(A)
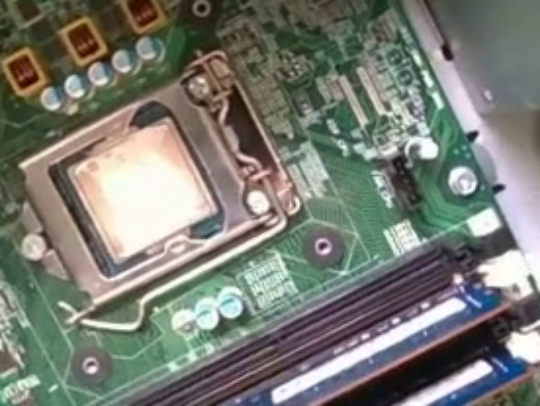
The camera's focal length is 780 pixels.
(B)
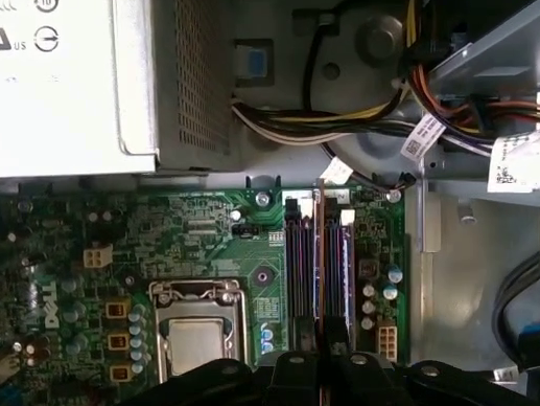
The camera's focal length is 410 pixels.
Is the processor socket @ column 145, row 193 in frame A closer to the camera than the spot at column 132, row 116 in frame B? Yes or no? no
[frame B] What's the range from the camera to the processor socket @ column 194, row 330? around 0.231 m
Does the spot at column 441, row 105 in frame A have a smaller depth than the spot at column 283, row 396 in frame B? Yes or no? no
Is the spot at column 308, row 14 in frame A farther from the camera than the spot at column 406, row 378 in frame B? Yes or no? yes
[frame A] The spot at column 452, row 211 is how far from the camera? around 0.224 m
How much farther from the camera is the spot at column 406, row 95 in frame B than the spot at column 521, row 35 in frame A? 0.034 m
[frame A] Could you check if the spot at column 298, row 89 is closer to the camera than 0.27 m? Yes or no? yes
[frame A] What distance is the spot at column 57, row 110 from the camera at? around 0.213 m
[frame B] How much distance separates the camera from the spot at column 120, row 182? around 0.234 m
